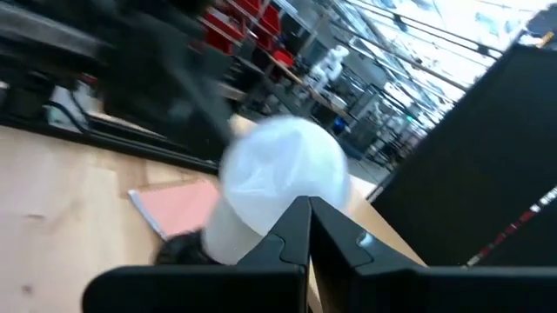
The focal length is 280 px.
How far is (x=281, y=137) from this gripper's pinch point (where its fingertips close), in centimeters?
3.5

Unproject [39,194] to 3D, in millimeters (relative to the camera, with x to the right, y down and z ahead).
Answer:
(-310, 48, 359)

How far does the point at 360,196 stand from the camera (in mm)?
1248

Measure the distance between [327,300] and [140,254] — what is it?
0.373 metres

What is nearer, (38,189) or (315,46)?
(38,189)

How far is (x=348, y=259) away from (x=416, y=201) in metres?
1.215

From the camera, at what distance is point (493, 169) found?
3.203 feet

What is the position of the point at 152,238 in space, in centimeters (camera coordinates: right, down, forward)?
(-18.7, 11.9, 41.1)

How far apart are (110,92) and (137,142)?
1.481 feet

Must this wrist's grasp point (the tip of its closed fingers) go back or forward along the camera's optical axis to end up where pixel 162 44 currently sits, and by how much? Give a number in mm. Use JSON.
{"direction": "forward", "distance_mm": 31}

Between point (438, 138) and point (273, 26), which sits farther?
point (273, 26)

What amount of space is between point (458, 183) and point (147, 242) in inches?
42.31

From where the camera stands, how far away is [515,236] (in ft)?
2.912

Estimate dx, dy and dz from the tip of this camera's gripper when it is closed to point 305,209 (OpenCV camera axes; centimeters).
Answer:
(-0.2, -0.2, -1.8)

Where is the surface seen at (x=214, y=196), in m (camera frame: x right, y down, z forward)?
(-0.135, 0.080, 0.581)

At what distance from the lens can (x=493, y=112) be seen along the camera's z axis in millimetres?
1022

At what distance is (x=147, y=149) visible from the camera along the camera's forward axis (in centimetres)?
55.1

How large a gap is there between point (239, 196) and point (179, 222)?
38.3 cm

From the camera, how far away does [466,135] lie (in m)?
1.070

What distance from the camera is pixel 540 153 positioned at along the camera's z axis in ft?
2.931

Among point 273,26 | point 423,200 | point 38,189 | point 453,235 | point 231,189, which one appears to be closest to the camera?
point 231,189

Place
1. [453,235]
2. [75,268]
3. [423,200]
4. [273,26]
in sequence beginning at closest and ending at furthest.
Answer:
[75,268], [453,235], [423,200], [273,26]

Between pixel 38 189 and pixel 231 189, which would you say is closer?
pixel 231 189

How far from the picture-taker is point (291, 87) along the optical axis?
12.265 feet

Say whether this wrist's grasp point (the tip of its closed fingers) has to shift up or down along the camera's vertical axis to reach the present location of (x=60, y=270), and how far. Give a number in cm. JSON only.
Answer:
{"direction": "down", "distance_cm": 10.5}

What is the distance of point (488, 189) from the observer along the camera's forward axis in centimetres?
97.5

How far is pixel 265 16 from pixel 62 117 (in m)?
3.460
